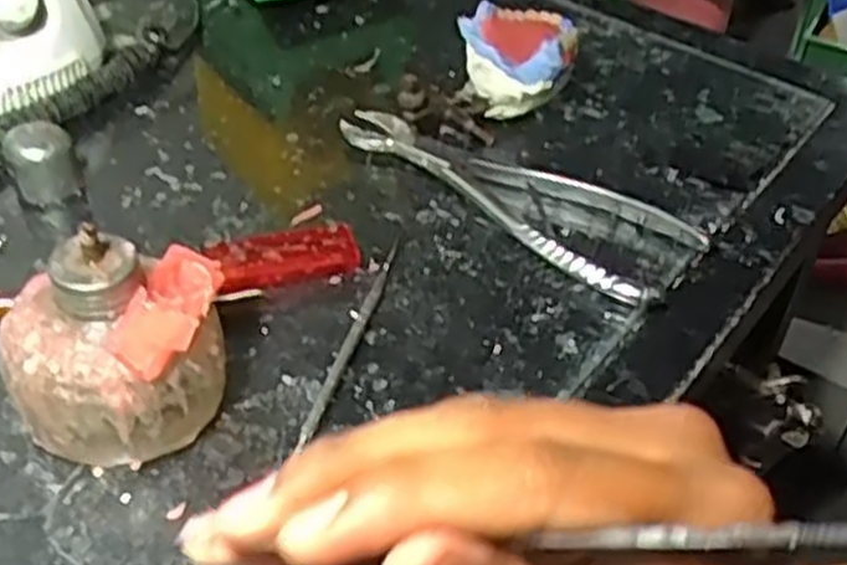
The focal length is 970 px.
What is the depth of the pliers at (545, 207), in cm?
47.9
